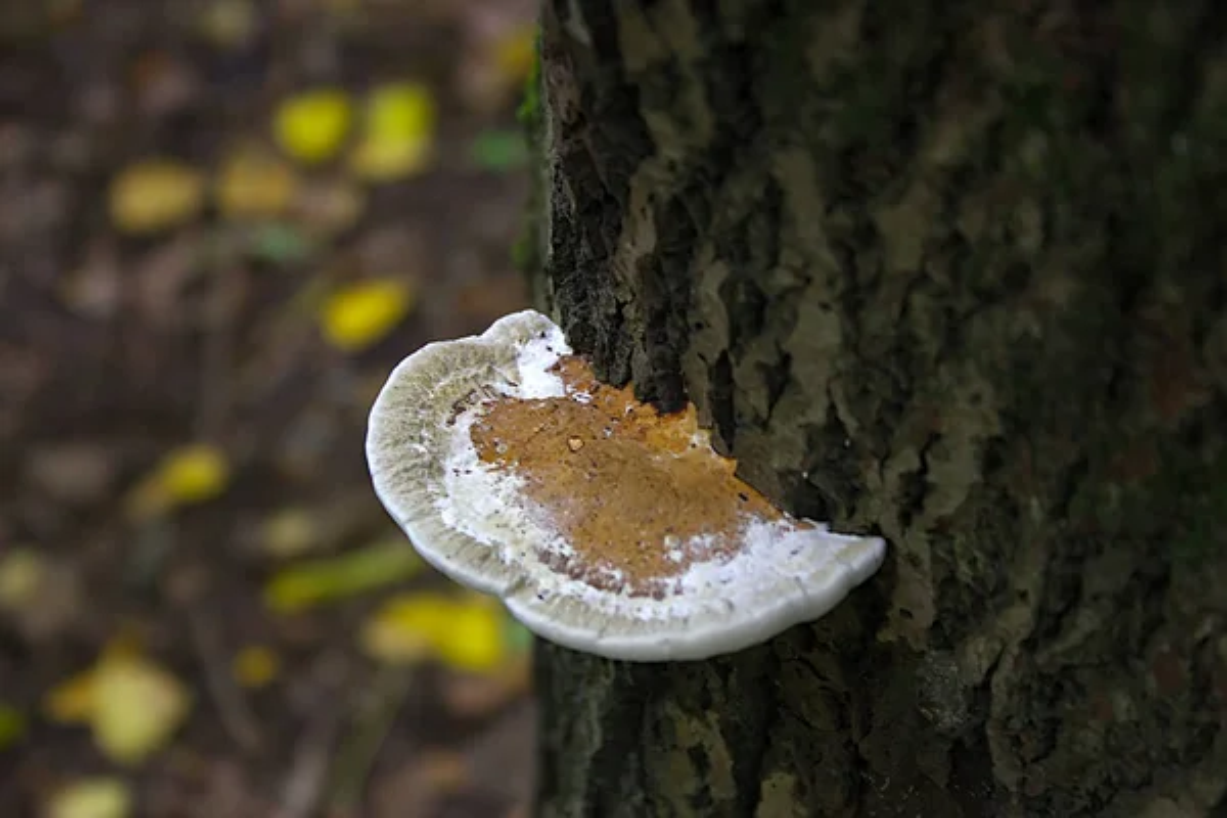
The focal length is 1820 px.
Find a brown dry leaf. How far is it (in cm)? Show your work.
Position in the image: (156, 197)
Edges: (111, 207), (203, 183)
Apparent span = sqrt((203 - 111)**2 + (207 - 183)**2) = 95 px
True span ~ 5.2 cm
Distance = focal length * true span / apparent span = 1820 * 5.2 / 95 = 99.6 cm
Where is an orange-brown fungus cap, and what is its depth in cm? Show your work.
Position in the image: (592, 504)
Edges: (375, 401), (821, 614)
Apparent span = sqrt((821 - 375)**2 + (614 - 401)**2) = 494 px
True span ~ 11.5 cm
Distance = focal length * true span / apparent span = 1820 * 11.5 / 494 = 42.4 cm
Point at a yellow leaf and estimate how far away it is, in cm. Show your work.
Position in the image: (340, 577)
Edges: (264, 596), (418, 557)
Apparent span = sqrt((418 - 264)**2 + (596 - 557)**2) = 159 px
True span ~ 7.0 cm
Distance = focal length * true span / apparent span = 1820 * 7.0 / 159 = 80.1 cm
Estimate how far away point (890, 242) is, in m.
0.391
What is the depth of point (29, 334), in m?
0.926
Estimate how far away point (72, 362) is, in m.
0.908
